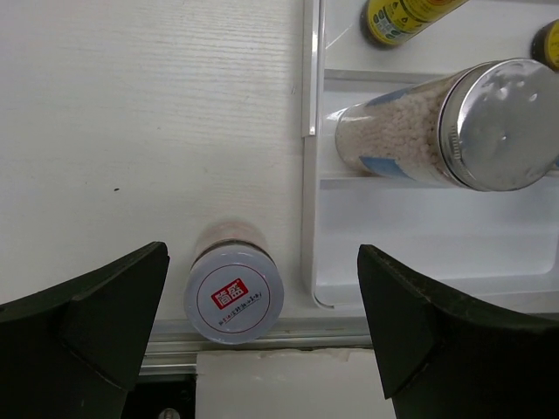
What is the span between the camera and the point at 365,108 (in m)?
0.24

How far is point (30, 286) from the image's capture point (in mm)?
280

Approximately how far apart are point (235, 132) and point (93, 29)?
5.09 inches

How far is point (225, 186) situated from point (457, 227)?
8.62 inches

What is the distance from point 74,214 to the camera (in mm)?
275

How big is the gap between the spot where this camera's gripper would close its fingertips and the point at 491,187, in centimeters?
10.5

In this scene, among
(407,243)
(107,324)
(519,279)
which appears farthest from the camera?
(519,279)

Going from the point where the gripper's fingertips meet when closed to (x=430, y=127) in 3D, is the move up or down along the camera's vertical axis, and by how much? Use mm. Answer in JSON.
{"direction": "up", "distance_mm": 57}

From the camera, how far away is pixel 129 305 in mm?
114

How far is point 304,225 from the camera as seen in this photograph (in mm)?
292

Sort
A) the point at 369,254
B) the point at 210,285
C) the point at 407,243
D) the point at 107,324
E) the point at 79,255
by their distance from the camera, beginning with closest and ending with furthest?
the point at 107,324 < the point at 369,254 < the point at 210,285 < the point at 79,255 < the point at 407,243

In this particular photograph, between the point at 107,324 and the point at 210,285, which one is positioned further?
the point at 210,285

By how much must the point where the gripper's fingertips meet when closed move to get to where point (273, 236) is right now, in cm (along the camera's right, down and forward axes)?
(0.6, 0.4, 15.2)

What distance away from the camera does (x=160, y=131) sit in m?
0.27

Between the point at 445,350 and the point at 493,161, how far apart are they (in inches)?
4.26

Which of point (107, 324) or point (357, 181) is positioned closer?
point (107, 324)

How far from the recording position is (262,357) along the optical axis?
0.32 m

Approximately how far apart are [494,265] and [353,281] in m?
0.15

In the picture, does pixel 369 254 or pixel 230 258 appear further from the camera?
pixel 230 258

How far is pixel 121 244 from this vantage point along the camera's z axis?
0.933 feet

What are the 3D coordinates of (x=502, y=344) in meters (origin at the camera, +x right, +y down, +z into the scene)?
(0.037, 0.021, 0.054)

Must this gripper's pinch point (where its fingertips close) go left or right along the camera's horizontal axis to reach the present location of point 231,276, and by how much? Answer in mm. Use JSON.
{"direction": "left", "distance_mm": 19}

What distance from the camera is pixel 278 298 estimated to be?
0.21 meters

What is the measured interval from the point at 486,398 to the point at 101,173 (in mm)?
282

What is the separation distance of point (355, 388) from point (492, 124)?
28.4cm

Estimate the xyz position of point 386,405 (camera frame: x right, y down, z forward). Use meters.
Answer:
(0.115, 0.194, 0.342)

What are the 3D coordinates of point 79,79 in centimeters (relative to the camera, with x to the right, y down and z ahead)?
(-14.8, -10.2, 25.9)
